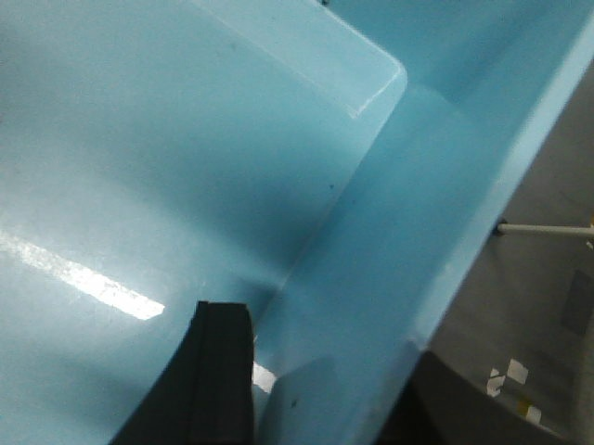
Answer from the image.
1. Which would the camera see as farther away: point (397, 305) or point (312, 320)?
From the camera's viewpoint, the farther of point (397, 305) and point (312, 320) is point (312, 320).
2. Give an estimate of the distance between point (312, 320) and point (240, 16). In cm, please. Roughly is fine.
The Euclidean distance from point (312, 320) to point (240, 16) measures 13 centimeters.
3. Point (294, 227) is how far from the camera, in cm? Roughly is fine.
Relative to the camera, point (294, 227) sits at a depth of 19 centimeters.
